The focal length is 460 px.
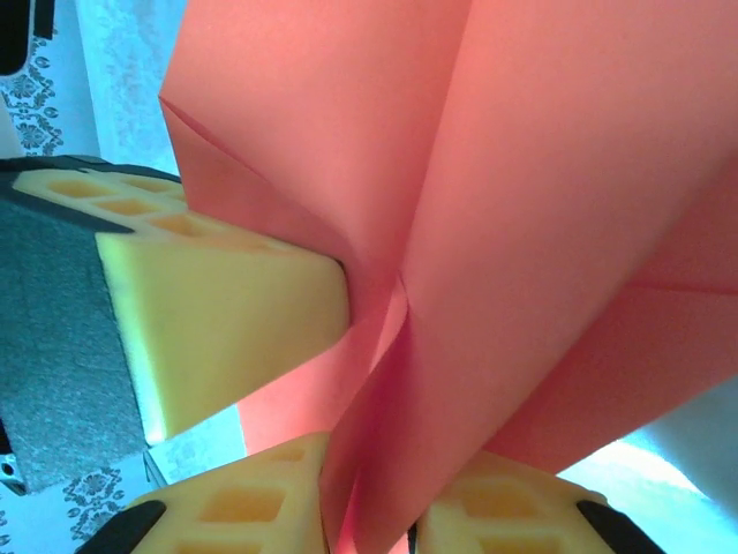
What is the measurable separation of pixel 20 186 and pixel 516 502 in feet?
0.323

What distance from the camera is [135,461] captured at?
2.192ft

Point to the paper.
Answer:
(518, 208)

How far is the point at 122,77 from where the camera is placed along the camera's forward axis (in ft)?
1.351

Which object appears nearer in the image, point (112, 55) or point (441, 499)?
point (441, 499)

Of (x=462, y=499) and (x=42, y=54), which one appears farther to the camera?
(x=42, y=54)

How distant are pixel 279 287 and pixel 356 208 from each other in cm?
1.9

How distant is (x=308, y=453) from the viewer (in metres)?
0.079

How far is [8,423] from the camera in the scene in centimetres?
7.6

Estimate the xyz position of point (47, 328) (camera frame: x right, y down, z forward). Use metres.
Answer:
(-0.050, 0.007, 0.070)

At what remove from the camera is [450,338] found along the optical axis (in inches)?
2.75

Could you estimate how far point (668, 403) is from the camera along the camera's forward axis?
0.086 meters

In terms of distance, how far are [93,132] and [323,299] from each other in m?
0.646

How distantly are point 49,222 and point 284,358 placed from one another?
42 millimetres

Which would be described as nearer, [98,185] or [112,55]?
[98,185]

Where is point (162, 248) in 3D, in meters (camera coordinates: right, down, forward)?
(-0.031, -0.005, 0.067)

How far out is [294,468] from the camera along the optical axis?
2.89 inches

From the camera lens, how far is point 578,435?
97 mm
